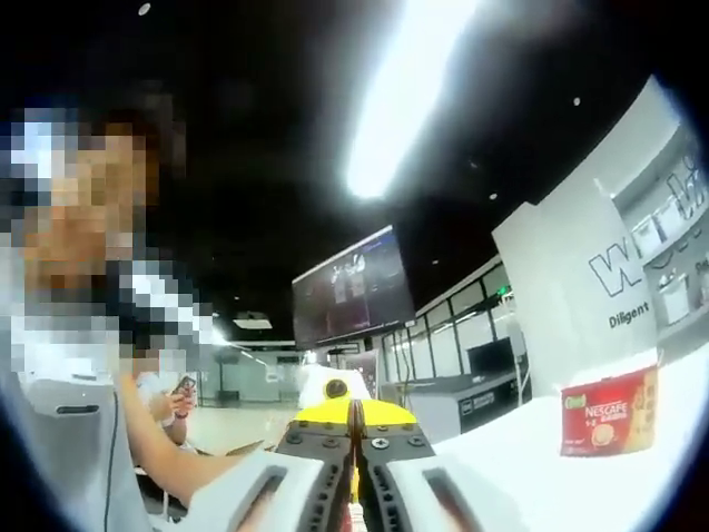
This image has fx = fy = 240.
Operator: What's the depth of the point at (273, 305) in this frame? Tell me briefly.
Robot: Looks like 422cm.
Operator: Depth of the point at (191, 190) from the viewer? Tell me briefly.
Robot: Close to 186cm.
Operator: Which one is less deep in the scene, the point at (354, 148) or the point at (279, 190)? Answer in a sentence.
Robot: The nearer one is the point at (354, 148).
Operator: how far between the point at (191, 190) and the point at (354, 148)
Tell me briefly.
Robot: Estimated: 162cm.
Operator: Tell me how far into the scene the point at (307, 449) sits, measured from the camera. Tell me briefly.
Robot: Estimated at 6cm.
